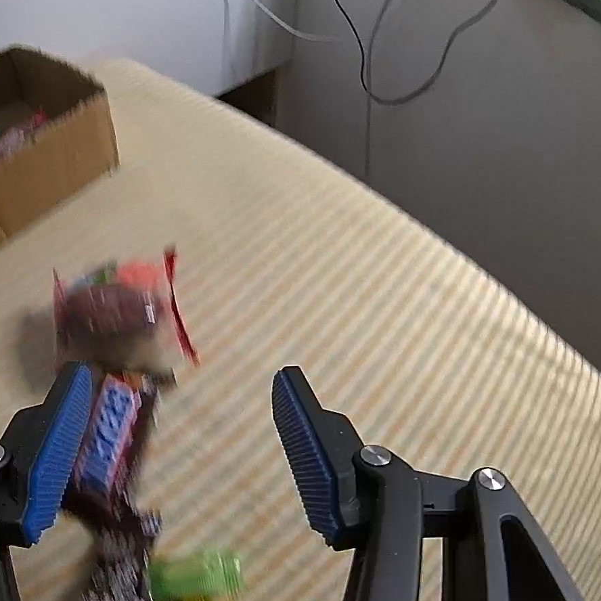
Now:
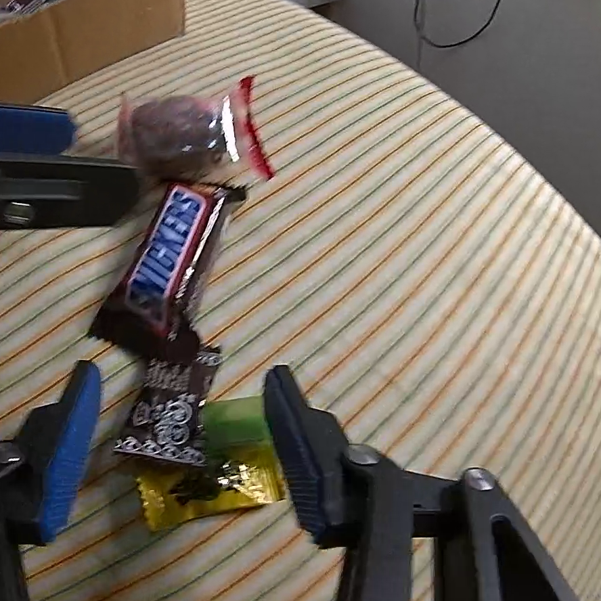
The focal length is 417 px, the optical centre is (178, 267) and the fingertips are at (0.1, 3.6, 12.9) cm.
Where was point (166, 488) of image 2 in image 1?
out of view
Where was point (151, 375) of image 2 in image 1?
[102, 544]
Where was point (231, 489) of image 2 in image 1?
out of view
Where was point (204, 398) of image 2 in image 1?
[146, 563]
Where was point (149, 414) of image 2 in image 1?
[104, 576]
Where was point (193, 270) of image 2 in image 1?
[130, 456]
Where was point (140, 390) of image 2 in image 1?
[95, 560]
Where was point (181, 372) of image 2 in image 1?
[127, 542]
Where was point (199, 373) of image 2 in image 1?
[141, 543]
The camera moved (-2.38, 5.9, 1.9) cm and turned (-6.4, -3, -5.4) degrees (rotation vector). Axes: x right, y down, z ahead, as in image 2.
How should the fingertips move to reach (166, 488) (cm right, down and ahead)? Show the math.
In image 1: out of view, so can't triangulate
Estimated depth ≈ 11.3 cm
Right of the camera ≈ -0.4 cm
Down from the camera ≈ 6.7 cm
From the fingertips = (right, down, depth) − fingertips = (-0.4, 6.7, 11.3) − (0.1, 3.6, 12.9) = (-0.5, 3.1, -1.6) cm
Between the fingers? no
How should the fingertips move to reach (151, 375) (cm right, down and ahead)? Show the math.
In image 1: (102, 544)
Lens distortion: too large to triangulate
Estimated depth ≈ 13.4 cm
Right of the camera = (x − centre x) × depth ÷ focal length = (151 − 178) × 13.4 ÷ 417 = -0.9 cm
Down from the camera = (y − centre y) × depth ÷ focal length = (375 − 267) × 13.4 ÷ 417 = 3.5 cm
From the fingertips = (right, down, depth) − fingertips = (-0.9, 3.5, 13.4) − (0.1, 3.6, 12.9) = (-1.0, -0.1, 0.5) cm
Between the fingers? yes
